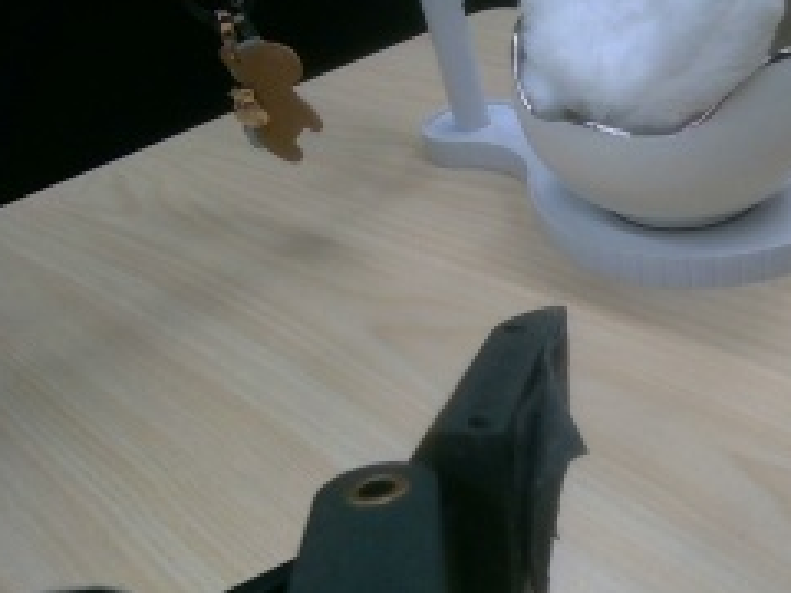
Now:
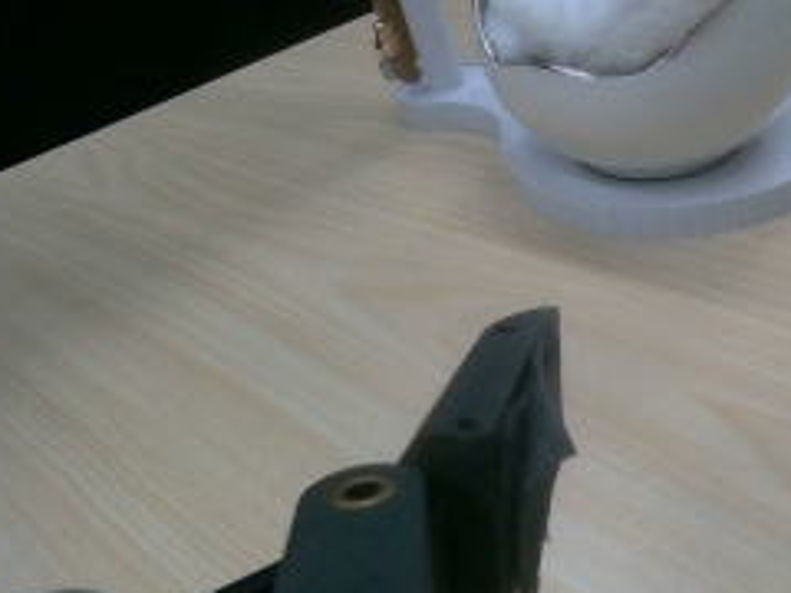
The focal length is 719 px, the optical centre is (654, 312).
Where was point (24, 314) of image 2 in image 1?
[59, 340]
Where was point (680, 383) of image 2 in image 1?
[705, 435]
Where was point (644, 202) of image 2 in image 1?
[669, 252]
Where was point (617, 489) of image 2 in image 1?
[645, 540]
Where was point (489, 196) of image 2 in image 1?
[515, 237]
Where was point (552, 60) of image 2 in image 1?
[587, 117]
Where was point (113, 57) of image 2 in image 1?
[143, 80]
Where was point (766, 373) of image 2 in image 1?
[788, 428]
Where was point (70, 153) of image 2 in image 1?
[102, 177]
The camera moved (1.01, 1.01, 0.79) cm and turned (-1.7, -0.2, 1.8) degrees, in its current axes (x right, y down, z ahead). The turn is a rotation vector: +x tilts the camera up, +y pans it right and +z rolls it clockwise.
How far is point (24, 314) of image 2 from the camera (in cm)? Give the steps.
In image 1: (59, 340)
Lens distortion: small
Without the rotation = (59, 340) rotated by (1.7, 0.2, -1.8) degrees = (65, 337)
Shift in x = 65 - 24 = 41 px
Pixels from centre = 65 - 654 = -589 px
Depth = (focal length * move right - pixels from centre * move ahead) / shift = (719 * 1.01 - (-589) * 0.79) / 41 = (726.19 - (-465.31)) / 41 = 1191.5 / 41 = 29.1 cm
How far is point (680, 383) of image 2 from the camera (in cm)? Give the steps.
In image 1: (705, 435)
Lens distortion: small
Without the rotation = (705, 435) rotated by (1.7, 0.2, -1.8) degrees = (711, 411)
Shift in x = 711 - 680 = 31 px
Pixels from centre = 711 - 654 = 57 px
Depth = (focal length * move right - pixels from centre * move ahead) / shift = (719 * 1.01 - 57 * 0.79) / 31 = (726.19 - 45.03) / 31 = 681.16 / 31 = 22.0 cm
